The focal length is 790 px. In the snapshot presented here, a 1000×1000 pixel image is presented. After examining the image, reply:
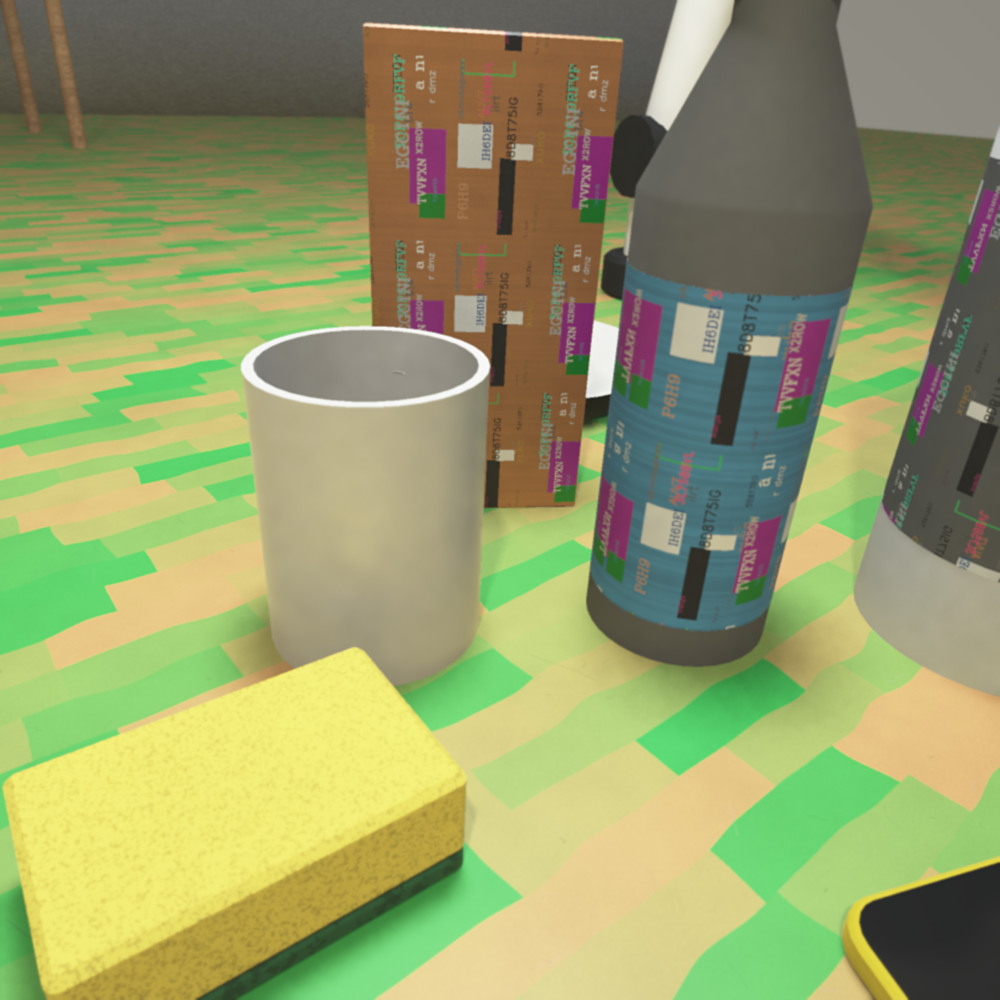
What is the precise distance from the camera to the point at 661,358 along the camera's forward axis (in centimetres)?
22.0

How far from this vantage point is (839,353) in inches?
22.88

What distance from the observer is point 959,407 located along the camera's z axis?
0.781ft

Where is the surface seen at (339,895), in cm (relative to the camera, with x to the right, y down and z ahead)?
(-3.4, 8.4, 16.6)

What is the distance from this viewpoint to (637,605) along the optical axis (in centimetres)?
25.7

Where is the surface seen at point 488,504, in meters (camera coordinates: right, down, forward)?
(-0.005, 0.002, 0.347)

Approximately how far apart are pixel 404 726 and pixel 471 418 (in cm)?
8.5

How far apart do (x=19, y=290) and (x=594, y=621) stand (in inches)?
22.91

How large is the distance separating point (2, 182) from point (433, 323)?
1133 millimetres

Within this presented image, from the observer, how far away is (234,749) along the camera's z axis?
0.587ft

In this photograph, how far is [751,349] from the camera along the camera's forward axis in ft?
0.685

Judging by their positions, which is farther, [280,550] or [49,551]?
[49,551]

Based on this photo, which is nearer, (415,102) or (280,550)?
(280,550)

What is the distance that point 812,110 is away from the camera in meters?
0.191

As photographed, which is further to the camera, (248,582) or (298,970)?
(248,582)

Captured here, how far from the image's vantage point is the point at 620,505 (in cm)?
24.9

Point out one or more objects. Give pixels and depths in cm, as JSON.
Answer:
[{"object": "sponge", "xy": [233, 836], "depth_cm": 15.9}]

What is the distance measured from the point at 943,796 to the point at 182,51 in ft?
9.781
